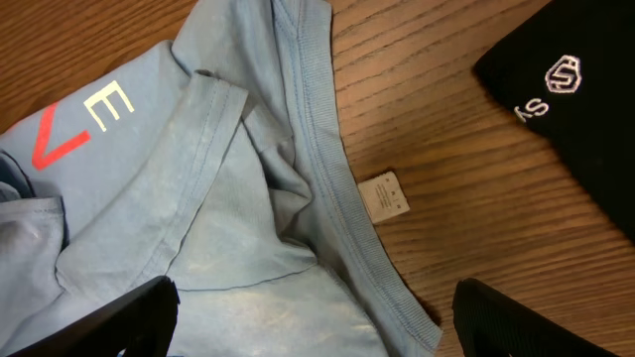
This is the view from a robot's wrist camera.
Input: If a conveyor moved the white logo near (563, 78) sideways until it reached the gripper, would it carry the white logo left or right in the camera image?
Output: left
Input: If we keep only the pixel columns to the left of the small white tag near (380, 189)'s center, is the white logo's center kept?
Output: no
